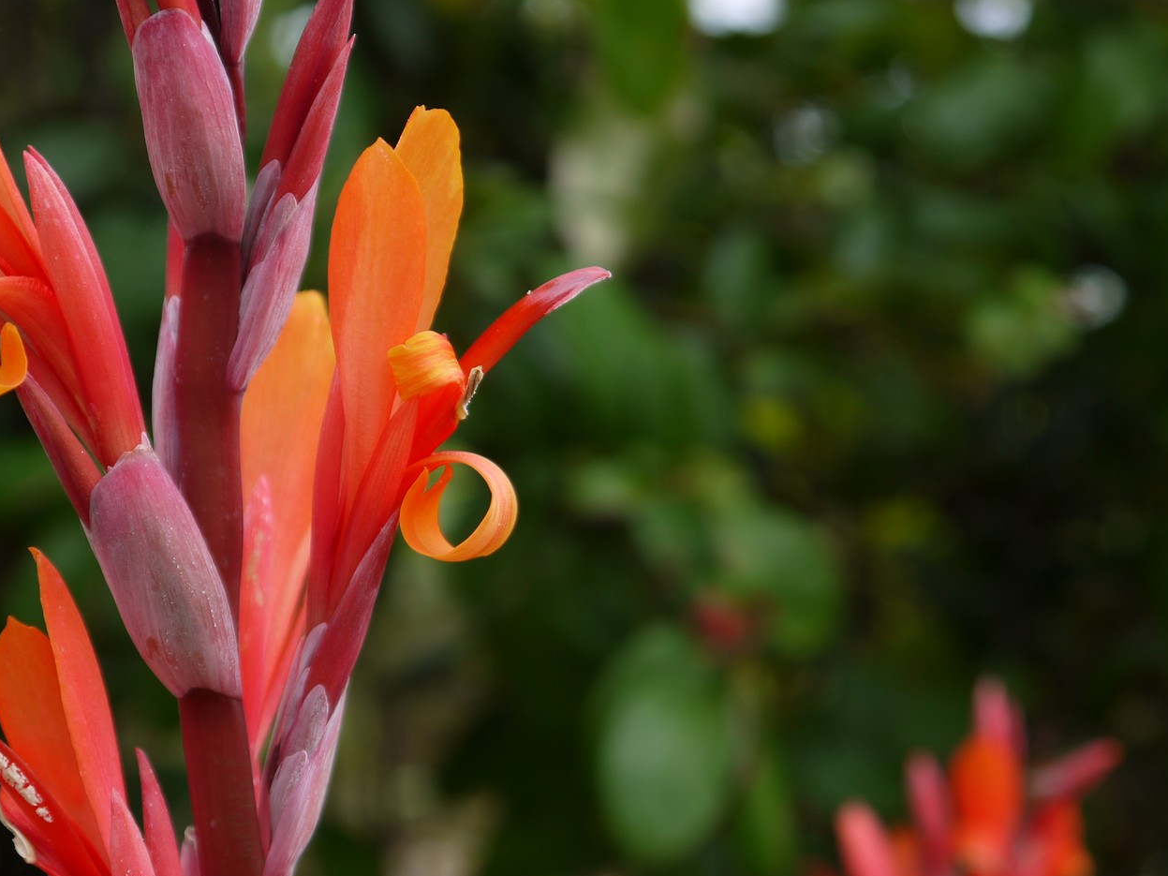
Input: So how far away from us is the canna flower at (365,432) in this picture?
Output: It's roughly 16.3 cm from the lens.
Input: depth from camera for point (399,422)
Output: I'd say 16.1 cm.
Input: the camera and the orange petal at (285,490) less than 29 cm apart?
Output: yes
